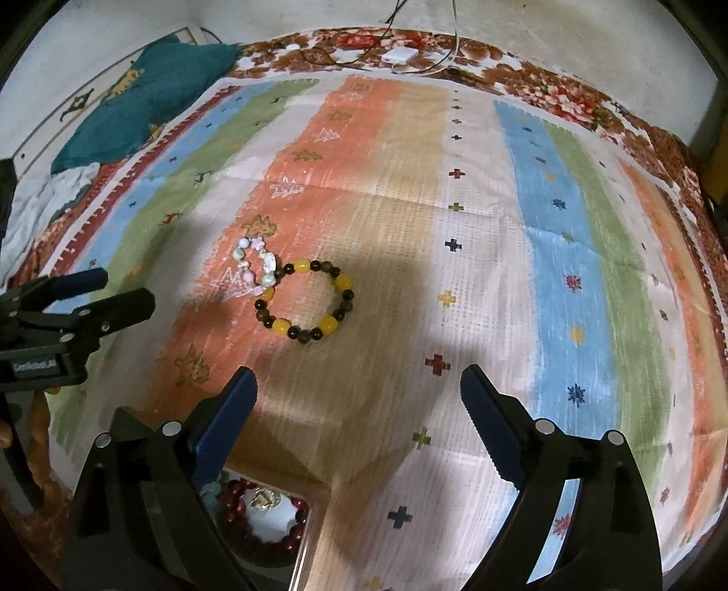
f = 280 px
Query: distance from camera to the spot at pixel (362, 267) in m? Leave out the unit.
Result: 0.244
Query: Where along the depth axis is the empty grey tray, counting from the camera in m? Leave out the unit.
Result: not visible
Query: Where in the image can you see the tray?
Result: (291, 528)
